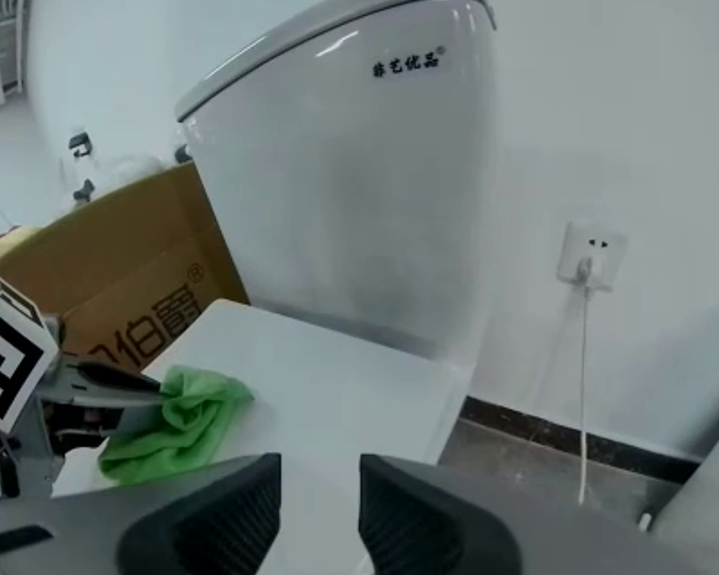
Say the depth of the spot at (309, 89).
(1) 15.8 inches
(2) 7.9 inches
(2)
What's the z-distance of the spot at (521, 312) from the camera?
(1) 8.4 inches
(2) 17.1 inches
(2)
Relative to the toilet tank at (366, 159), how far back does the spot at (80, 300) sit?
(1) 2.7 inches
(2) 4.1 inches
(1)
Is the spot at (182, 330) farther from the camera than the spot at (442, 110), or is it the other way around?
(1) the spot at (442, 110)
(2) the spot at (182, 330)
(2)
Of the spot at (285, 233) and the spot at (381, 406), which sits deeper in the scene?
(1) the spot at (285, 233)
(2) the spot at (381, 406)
(1)
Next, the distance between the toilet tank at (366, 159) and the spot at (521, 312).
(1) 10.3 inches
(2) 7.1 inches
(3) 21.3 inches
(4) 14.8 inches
(4)
